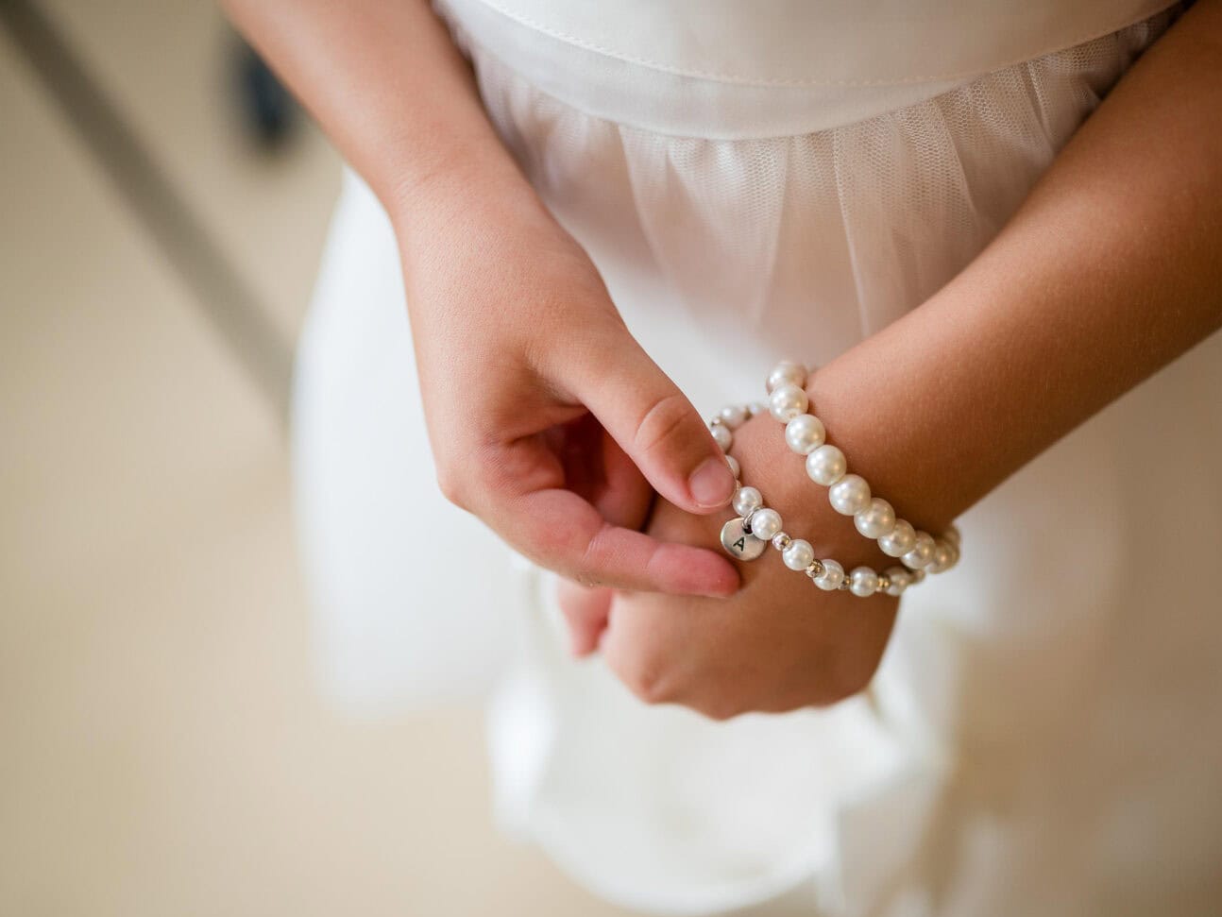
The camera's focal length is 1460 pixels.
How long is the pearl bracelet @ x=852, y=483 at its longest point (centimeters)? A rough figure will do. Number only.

5

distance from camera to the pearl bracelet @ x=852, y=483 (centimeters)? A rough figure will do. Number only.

30

